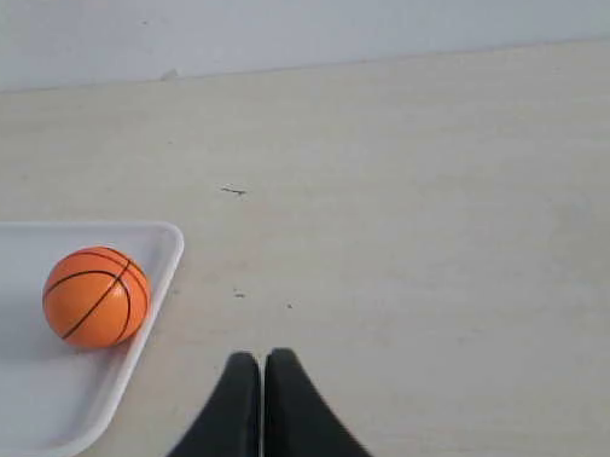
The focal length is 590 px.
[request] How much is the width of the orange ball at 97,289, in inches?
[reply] 2.3 in
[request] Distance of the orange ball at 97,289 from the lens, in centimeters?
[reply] It's about 32.5 cm away.
